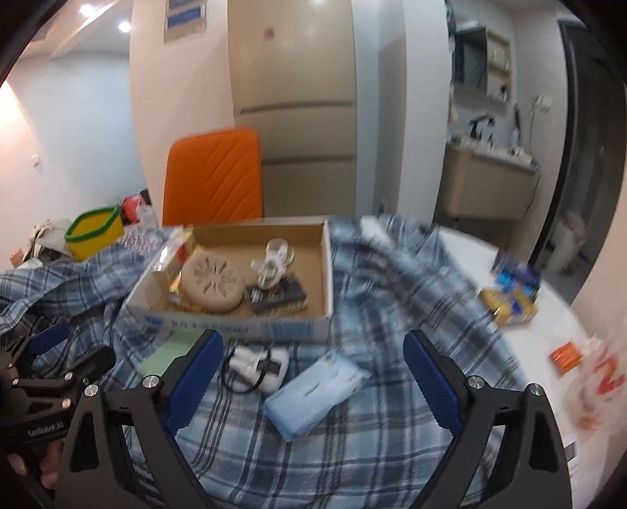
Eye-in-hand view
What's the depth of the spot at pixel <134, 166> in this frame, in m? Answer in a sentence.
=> Seen from the camera, the spot at pixel <134, 166> lies at a depth of 2.372 m.
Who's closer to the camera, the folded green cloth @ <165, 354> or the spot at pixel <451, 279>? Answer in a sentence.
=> Of the folded green cloth @ <165, 354> and the spot at pixel <451, 279>, the lower depth value goes to the folded green cloth @ <165, 354>.
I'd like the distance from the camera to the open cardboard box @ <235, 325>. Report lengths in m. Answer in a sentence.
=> Along the camera's viewing axis, the open cardboard box @ <235, 325> is 0.219 m out.
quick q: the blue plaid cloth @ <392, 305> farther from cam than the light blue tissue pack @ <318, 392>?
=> Yes.
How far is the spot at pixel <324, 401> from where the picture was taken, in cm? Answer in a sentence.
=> The camera is separated from the spot at pixel <324, 401> by 15.7 cm.
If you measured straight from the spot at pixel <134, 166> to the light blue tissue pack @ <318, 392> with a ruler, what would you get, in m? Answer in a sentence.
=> The direct distance between the spot at pixel <134, 166> and the light blue tissue pack @ <318, 392> works out to 3.562 m.
